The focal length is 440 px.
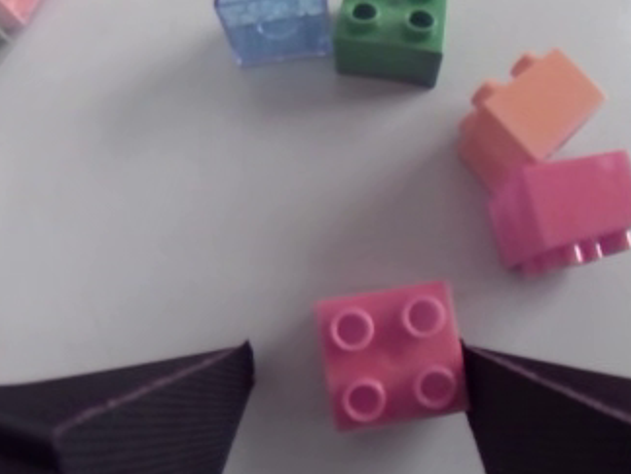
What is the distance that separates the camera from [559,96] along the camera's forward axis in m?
0.093

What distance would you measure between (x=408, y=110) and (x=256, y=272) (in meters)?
0.066

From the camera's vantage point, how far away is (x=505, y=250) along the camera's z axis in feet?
0.362

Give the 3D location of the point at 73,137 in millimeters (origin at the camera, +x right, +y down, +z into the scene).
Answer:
(-89, -36, 141)

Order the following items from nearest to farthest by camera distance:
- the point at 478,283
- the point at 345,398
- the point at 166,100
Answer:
the point at 345,398 → the point at 478,283 → the point at 166,100

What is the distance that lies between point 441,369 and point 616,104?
11.1 centimetres

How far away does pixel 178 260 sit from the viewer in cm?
12.6

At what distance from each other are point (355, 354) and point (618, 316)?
82 millimetres

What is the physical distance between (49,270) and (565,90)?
0.540 ft

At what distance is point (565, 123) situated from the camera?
91mm

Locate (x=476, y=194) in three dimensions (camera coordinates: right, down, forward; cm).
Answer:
(4.6, -1.2, 12.1)

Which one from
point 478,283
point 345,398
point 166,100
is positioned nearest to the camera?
point 345,398

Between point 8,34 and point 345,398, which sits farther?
point 8,34

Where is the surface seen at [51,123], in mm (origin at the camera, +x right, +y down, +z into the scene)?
(-102, -43, 144)

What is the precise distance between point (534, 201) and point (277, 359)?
3.04 inches

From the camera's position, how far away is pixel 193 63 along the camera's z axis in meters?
0.141

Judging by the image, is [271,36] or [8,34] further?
[8,34]

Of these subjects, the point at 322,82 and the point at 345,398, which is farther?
the point at 322,82

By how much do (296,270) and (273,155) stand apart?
1.39 inches

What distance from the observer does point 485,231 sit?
0.118m

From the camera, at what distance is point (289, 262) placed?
123 millimetres

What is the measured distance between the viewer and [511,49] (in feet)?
0.425

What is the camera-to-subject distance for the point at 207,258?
0.125m
